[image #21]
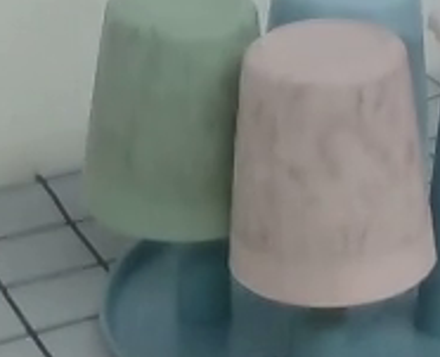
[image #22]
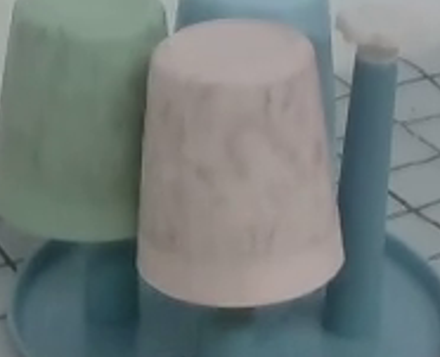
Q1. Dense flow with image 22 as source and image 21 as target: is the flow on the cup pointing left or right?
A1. Right.

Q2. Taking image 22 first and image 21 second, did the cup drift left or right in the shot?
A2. Right.

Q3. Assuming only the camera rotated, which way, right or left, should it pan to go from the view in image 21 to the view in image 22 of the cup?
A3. Right.

